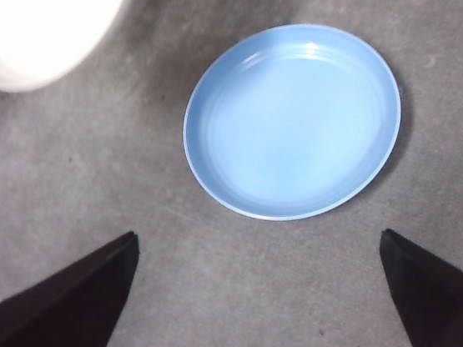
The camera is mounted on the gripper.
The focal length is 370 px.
Exceeds 100 mm in width: the blue plate at <293, 120>?
yes
